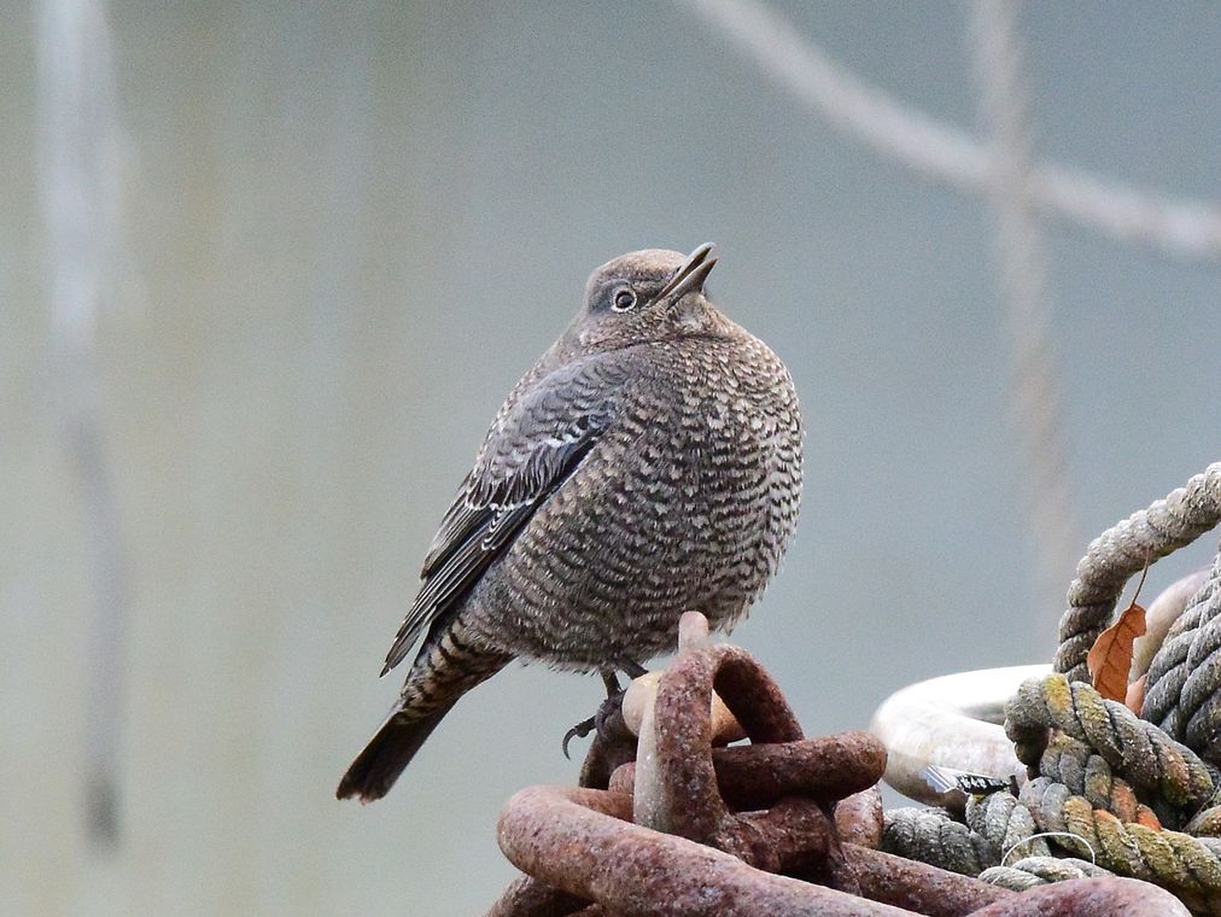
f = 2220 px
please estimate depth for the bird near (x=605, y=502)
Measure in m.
0.696
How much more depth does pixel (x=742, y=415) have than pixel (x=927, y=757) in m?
0.143
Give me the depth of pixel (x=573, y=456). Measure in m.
0.728
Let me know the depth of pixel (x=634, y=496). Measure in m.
0.690
